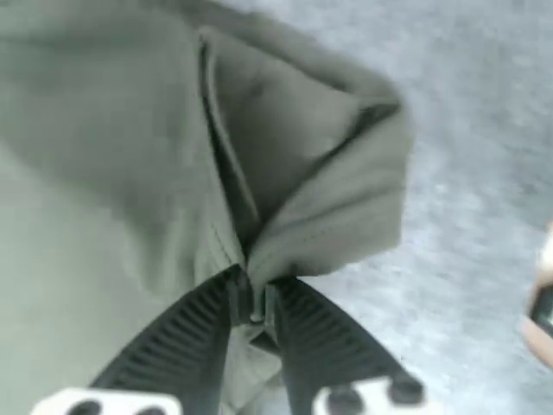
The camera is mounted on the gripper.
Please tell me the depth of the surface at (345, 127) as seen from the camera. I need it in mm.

Close to 128 mm.

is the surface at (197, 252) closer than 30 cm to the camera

yes

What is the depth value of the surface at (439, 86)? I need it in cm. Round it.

It's about 13 cm away.

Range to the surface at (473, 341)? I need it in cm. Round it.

Close to 16 cm.

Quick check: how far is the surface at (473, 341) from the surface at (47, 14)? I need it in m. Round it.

Best guess: 0.20 m.

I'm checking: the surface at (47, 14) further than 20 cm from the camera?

no

